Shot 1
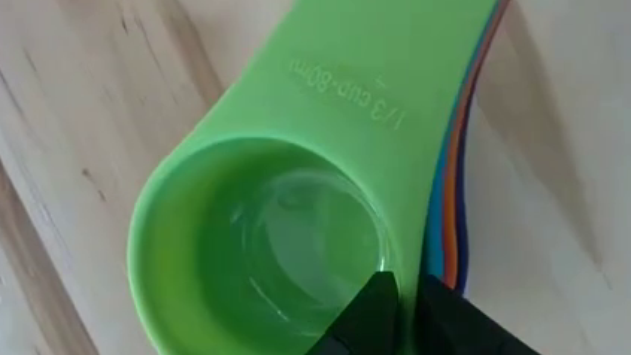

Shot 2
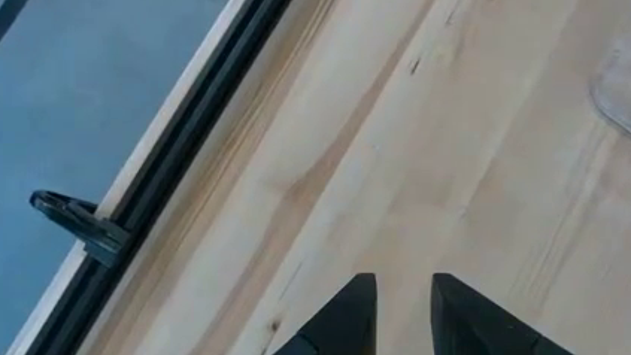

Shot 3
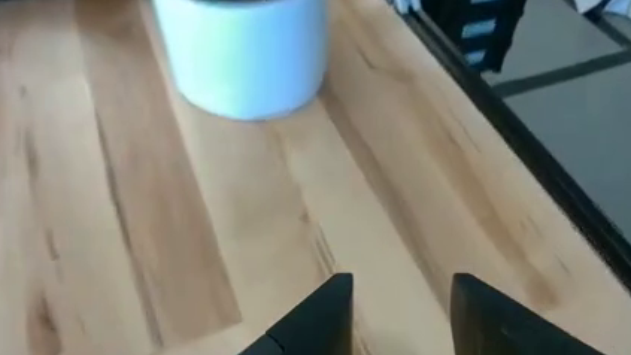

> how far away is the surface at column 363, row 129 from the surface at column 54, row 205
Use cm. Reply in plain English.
The straight-line distance between the surface at column 54, row 205 and the surface at column 363, row 129 is 17.7cm.
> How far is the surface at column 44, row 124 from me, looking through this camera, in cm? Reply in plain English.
Along the camera's viewing axis, the surface at column 44, row 124 is 30.7cm out.
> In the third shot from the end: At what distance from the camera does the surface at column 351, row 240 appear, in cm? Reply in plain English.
The camera sees the surface at column 351, row 240 at a depth of 12.9cm.
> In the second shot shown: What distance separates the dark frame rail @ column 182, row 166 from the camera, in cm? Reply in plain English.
Looking through the camera, the dark frame rail @ column 182, row 166 is about 35.2cm away.
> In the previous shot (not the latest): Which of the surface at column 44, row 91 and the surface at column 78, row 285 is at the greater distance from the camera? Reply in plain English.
Of the pair the surface at column 44, row 91 and the surface at column 78, row 285, the one farther out is the surface at column 44, row 91.
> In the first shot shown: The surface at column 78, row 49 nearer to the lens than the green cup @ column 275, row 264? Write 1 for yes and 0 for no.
0
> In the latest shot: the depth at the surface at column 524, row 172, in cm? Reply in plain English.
The photo places the surface at column 524, row 172 at a depth of 28.2cm.
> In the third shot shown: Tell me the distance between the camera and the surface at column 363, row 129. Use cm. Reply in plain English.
From the lens, the surface at column 363, row 129 is about 30.5cm away.
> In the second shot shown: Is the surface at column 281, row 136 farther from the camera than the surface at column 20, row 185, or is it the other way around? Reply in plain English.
Between the surface at column 281, row 136 and the surface at column 20, row 185, the object deeper in the scene is the surface at column 20, row 185.
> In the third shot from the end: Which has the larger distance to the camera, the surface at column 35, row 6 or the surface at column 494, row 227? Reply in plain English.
Between the surface at column 35, row 6 and the surface at column 494, row 227, the greater distance from the camera belongs to the surface at column 35, row 6.
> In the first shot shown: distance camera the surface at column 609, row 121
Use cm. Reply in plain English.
From where the picture was taken, the surface at column 609, row 121 is about 17.2cm away.
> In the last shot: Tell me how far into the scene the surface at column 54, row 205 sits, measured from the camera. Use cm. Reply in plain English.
Measured from the camera, the surface at column 54, row 205 is 26.7cm away.
